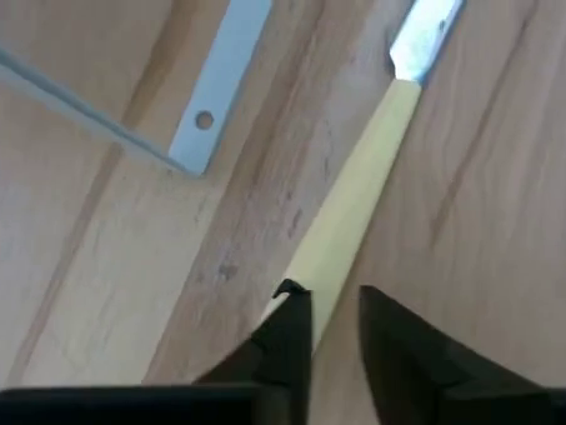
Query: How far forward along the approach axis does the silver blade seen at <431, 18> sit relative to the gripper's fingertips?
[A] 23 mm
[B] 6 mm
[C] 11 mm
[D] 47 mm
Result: D
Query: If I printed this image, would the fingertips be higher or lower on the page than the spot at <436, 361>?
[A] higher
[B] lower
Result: A
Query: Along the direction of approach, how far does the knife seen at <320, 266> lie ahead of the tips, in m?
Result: 0.013 m.
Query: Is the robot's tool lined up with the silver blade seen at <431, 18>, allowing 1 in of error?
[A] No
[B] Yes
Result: A
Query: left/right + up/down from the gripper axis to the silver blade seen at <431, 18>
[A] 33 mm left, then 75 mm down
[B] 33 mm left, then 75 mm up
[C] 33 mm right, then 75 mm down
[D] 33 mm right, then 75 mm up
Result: D
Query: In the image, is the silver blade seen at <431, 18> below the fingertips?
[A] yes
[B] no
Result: B
